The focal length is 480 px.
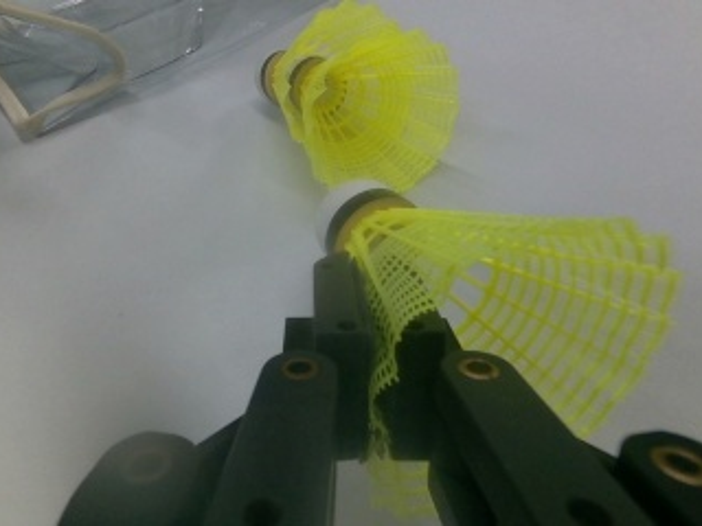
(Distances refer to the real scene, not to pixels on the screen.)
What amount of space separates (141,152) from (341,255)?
17.6cm

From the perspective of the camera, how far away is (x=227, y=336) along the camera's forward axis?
0.161 m

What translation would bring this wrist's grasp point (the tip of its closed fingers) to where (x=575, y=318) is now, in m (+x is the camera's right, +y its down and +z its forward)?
(0.054, 0.007, 0.008)

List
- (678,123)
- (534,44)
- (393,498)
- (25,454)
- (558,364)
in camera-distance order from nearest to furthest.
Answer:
(393,498) → (558,364) → (25,454) → (678,123) → (534,44)

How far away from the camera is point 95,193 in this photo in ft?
0.726

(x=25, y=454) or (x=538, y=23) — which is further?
(x=538, y=23)

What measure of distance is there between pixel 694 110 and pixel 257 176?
0.621 feet

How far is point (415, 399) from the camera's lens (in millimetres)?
79

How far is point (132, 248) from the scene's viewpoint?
194 mm

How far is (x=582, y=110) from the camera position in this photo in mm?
220

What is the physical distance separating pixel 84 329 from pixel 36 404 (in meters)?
0.030

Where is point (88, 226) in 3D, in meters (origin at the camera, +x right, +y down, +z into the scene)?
(-0.119, -0.016, 0.207)

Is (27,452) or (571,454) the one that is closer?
(571,454)

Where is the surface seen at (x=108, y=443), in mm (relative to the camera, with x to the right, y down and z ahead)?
(-75, 56, 142)

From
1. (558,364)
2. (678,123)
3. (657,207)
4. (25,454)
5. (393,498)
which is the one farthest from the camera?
(678,123)

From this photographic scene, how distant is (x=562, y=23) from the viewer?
0.884 ft

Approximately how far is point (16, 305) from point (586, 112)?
0.840 ft

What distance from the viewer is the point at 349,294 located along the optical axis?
0.087 m

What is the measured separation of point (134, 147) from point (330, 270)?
0.192 meters

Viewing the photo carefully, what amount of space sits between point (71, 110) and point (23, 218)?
0.083 m

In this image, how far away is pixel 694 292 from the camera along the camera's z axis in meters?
0.156

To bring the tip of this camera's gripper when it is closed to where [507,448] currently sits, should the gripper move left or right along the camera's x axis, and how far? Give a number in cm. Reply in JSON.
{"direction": "right", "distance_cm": 1.7}

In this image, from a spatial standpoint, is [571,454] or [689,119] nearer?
[571,454]

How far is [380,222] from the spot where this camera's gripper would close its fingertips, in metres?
0.017

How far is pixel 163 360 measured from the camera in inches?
6.21

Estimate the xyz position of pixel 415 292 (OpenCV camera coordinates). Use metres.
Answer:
(0.012, 0.005, 0.088)

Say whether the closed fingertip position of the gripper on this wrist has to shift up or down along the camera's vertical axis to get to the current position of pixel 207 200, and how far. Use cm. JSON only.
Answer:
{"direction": "up", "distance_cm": 3.4}
